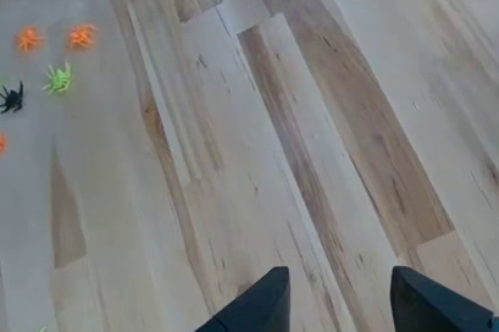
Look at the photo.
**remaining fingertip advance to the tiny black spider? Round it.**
30 cm

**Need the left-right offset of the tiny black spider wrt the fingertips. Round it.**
Left by 30 cm

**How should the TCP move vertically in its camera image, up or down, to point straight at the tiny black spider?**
Up

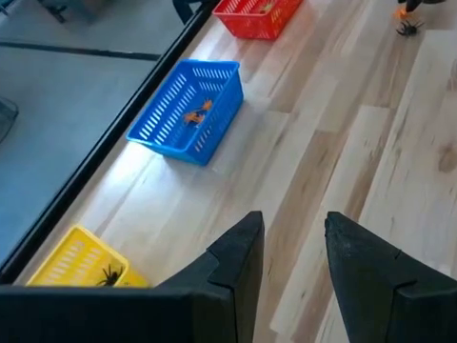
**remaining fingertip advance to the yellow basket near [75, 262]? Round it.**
21 cm

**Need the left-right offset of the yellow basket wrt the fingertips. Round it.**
Left by 24 cm

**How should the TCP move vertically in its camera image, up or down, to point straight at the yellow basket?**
Down

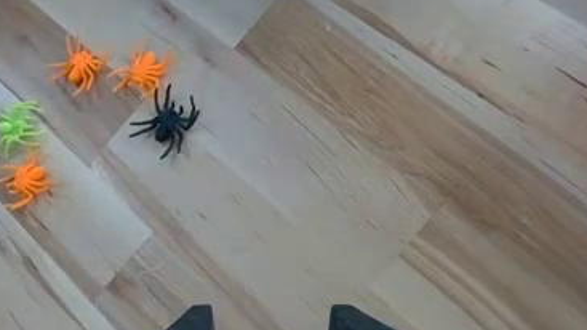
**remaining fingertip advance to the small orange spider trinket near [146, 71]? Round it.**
17 cm

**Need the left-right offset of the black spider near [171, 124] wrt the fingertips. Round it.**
Left by 4 cm

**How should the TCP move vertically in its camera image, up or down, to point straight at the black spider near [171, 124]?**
Up

